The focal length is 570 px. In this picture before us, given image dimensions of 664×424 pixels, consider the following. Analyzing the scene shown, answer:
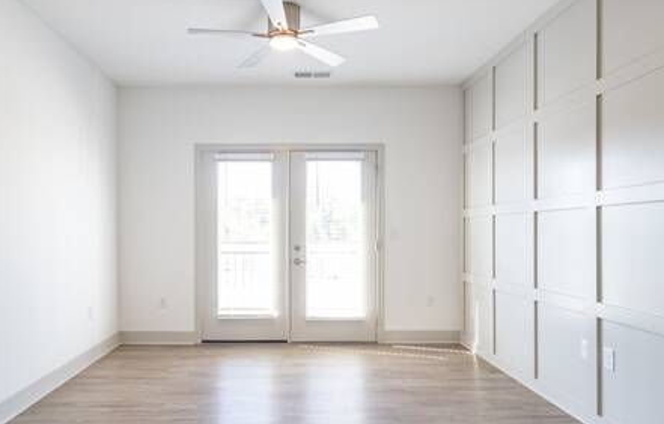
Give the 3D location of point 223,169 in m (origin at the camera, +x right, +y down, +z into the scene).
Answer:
(-1.20, -0.47, 6.34)

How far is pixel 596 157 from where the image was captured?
3.45 m

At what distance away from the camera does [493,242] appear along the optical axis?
5.21 meters

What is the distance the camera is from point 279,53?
5.13m

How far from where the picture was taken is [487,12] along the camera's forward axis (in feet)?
13.8

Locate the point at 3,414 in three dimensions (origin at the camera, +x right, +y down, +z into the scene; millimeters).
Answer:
(-2085, 1289, 3590)

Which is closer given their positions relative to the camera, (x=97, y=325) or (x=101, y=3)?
(x=101, y=3)

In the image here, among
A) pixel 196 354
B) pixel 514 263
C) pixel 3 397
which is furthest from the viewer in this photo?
pixel 196 354

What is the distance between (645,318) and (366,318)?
3.64m

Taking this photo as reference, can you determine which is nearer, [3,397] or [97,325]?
[3,397]

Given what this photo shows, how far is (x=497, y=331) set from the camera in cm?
508

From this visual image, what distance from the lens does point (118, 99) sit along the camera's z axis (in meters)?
6.27

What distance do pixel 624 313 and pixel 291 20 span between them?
2.82 meters

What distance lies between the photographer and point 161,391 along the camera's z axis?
4296 millimetres

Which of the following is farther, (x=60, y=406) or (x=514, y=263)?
(x=514, y=263)

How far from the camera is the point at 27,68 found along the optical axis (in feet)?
13.5

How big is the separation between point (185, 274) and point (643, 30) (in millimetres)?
4831

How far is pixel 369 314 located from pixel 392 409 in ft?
8.04

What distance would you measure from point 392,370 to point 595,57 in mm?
2967

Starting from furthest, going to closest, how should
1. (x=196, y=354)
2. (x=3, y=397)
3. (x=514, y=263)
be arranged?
(x=196, y=354) → (x=514, y=263) → (x=3, y=397)

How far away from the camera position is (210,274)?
629 centimetres

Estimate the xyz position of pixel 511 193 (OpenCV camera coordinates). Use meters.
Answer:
(1.52, -0.16, 4.82)

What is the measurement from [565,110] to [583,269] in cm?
110
